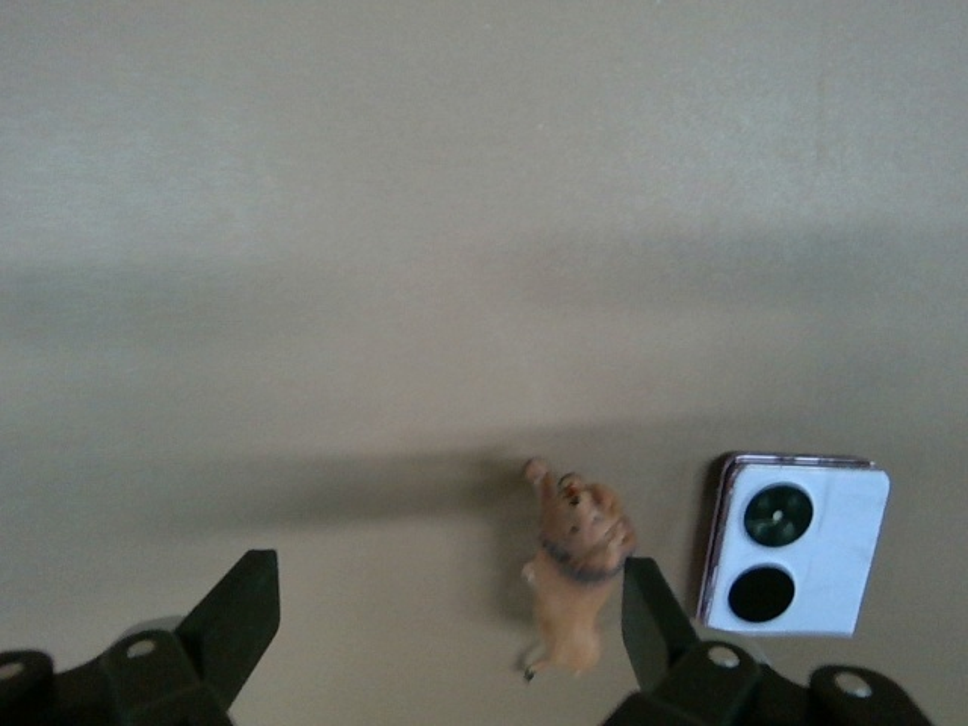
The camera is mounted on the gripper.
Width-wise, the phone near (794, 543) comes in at 0.08 meters.
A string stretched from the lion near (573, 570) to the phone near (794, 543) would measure 0.12 meters.
